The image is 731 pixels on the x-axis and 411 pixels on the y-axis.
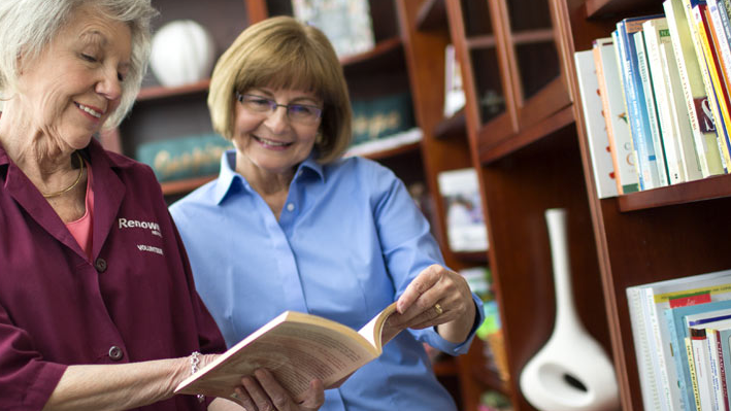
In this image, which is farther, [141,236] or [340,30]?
[340,30]

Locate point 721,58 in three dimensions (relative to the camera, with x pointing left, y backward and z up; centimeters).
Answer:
(-51, -104, 21)

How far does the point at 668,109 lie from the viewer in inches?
46.0

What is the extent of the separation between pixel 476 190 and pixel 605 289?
1246mm

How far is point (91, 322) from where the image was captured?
1.12 metres

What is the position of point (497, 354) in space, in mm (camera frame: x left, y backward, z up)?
(-444, -2470, -503)

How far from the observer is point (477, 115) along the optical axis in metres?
2.19

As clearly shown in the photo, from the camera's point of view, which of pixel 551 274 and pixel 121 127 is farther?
pixel 121 127

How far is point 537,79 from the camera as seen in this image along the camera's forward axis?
1.61 m

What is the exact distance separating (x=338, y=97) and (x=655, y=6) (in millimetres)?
690

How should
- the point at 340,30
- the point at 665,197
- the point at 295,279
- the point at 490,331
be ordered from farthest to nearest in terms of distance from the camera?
the point at 340,30 > the point at 490,331 > the point at 295,279 > the point at 665,197

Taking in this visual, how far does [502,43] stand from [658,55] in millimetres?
662

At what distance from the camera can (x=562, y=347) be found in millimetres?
1889

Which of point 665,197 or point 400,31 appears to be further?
point 400,31

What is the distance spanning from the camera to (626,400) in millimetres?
1363

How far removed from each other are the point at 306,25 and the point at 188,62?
1537mm

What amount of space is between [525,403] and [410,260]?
33.0 inches

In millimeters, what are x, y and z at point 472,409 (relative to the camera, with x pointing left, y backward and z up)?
(-415, -2845, -791)

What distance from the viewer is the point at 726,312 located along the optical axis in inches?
47.8

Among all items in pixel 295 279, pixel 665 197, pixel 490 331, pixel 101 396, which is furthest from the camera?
pixel 490 331

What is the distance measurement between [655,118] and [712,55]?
0.19 meters

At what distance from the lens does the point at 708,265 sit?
135cm

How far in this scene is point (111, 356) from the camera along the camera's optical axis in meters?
1.11
